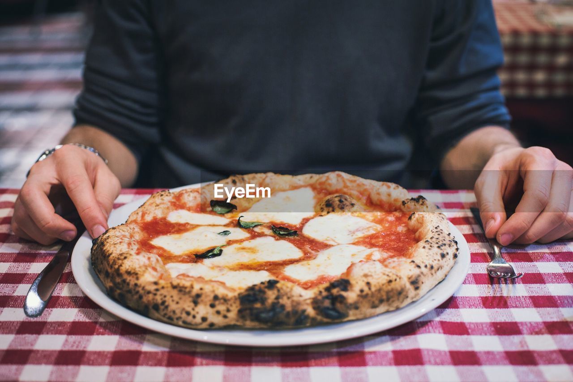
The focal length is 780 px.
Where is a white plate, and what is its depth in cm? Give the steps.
Position in the image: (266, 336)
Edge pixels: (83, 290), (452, 294)
Size in pixels = sqrt((452 - 83)**2 + (294 - 290)**2) = 369 px
Real size ~ 27.7 cm
Depth = focal length * real size / size in pixels = 780 * 27.7 / 369 = 58.6 cm
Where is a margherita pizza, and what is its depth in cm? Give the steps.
Position in the image: (275, 252)
Edge pixels: (94, 263), (455, 243)
Size in pixels = sqrt((455 - 94)**2 + (263 - 243)**2) = 362 px
Real size ~ 30.0 cm
Depth = focal length * real size / size in pixels = 780 * 30.0 / 362 = 64.6 cm
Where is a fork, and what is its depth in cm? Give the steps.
Position in the image: (497, 259)
Edge pixels: (472, 207), (507, 278)
Size in pixels = sqrt((507 - 472)**2 + (278 - 207)**2) = 79 px
Real size ~ 6.9 cm
Depth = focal length * real size / size in pixels = 780 * 6.9 / 79 = 68.1 cm
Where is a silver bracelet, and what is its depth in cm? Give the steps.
Position in the image: (59, 147)
Edge pixels: (34, 162), (98, 151)
Size in pixels = sqrt((98 - 34)**2 + (162 - 151)**2) = 65 px
Real size ~ 6.7 cm
Depth = focal length * real size / size in pixels = 780 * 6.7 / 65 = 80.4 cm
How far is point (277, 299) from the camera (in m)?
0.582
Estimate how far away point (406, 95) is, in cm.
98.3
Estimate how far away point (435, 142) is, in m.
0.996
